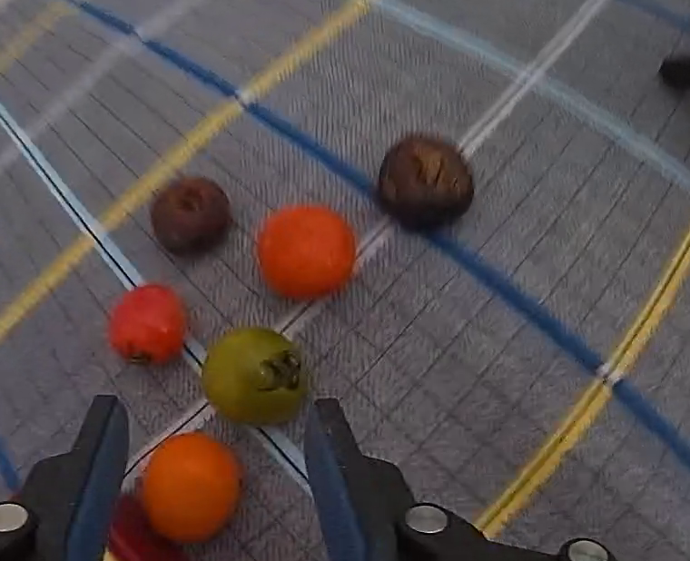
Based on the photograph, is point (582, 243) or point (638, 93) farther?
point (638, 93)

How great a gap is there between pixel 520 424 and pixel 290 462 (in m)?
0.086

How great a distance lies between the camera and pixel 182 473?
17.3 centimetres

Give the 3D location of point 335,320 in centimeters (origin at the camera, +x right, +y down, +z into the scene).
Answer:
(-0.4, 1.6, 22.3)

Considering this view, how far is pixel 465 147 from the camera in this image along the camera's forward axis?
249 mm

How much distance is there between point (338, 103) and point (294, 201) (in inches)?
2.41

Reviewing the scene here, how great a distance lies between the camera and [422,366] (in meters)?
0.210

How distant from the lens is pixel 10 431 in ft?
0.719

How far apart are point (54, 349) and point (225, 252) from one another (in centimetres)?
9.4

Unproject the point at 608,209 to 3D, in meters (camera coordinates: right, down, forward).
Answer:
(0.118, -0.029, 0.225)

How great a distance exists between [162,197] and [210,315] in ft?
0.197

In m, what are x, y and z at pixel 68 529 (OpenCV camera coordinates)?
(-0.040, 0.039, 0.071)

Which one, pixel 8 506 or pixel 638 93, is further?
pixel 638 93

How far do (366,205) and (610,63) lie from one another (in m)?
0.159

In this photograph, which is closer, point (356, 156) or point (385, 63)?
point (356, 156)

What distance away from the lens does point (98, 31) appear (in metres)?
0.340

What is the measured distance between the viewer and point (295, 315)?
226 mm

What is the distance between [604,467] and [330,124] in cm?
19.5

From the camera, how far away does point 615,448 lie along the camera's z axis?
0.605 feet

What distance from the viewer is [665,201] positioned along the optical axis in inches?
8.74

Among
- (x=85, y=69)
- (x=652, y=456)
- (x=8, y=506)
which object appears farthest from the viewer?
(x=85, y=69)

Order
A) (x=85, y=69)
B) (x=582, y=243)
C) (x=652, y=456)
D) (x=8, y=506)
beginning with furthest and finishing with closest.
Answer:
(x=85, y=69), (x=582, y=243), (x=652, y=456), (x=8, y=506)

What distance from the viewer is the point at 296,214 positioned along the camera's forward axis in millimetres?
215
